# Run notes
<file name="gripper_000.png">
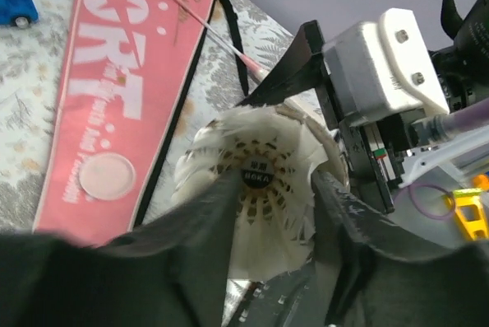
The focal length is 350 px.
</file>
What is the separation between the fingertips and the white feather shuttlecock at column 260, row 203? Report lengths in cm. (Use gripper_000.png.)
roughly 1.2 cm
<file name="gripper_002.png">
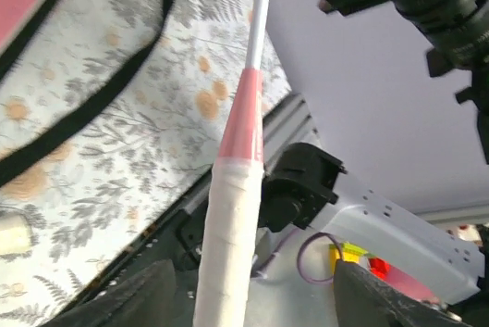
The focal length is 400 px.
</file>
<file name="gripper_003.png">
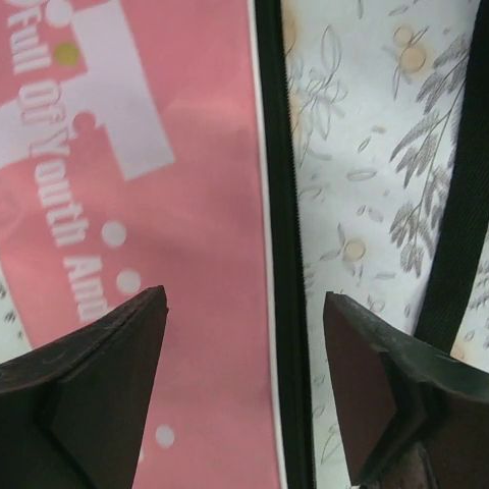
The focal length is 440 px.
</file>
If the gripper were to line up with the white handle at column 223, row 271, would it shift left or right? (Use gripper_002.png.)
left
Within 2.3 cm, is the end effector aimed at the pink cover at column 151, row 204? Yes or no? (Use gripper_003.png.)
no
